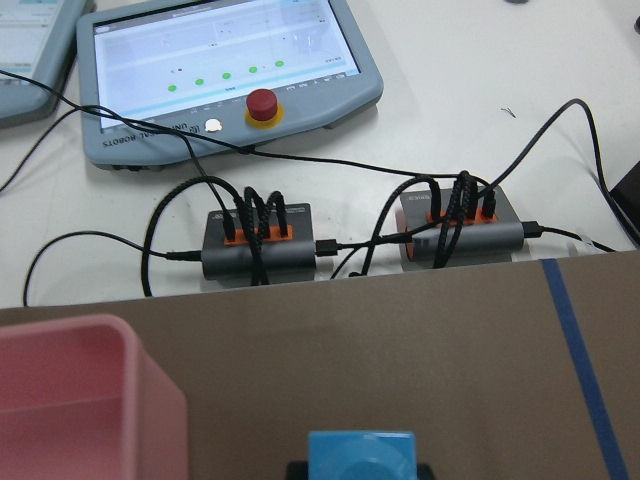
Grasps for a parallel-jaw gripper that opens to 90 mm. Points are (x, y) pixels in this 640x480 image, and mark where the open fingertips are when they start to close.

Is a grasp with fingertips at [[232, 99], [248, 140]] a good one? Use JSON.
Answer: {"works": false, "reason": "slips"}

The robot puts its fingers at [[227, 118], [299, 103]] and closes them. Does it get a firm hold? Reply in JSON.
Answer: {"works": true}

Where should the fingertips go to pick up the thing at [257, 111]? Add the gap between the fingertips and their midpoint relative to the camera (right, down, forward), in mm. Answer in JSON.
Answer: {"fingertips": [[238, 116], [289, 108]], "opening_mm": 50, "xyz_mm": [-55, -122, 446]}

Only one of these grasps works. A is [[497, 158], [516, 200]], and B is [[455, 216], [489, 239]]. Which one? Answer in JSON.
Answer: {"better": "A", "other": "slips"}

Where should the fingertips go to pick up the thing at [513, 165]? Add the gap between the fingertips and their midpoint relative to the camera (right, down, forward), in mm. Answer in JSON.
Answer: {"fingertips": [[513, 145], [539, 160]], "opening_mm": 27, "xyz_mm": [190, -79, 429]}

